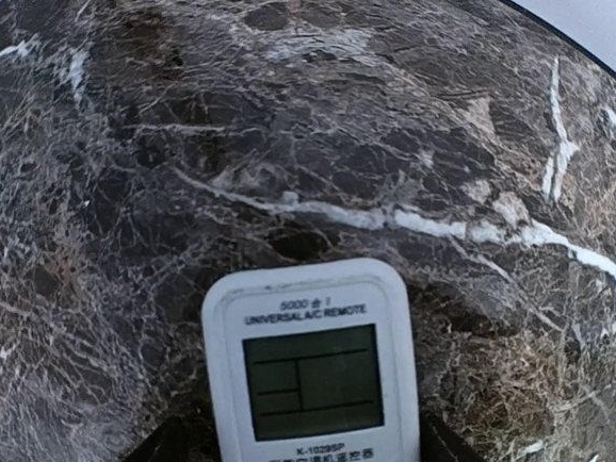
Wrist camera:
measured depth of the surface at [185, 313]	10.0 centimetres.
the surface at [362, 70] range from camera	11.8 centimetres.
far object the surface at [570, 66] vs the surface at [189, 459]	The surface at [570, 66].
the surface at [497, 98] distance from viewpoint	11.9 centimetres.
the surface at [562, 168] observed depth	11.5 centimetres.
